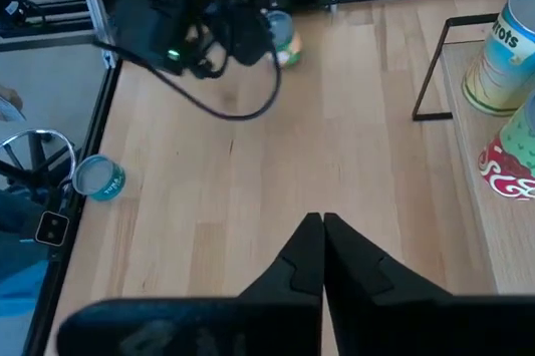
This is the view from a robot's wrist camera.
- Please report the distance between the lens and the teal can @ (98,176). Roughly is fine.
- approximately 49 centimeters
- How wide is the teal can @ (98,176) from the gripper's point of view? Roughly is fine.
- approximately 7 centimeters
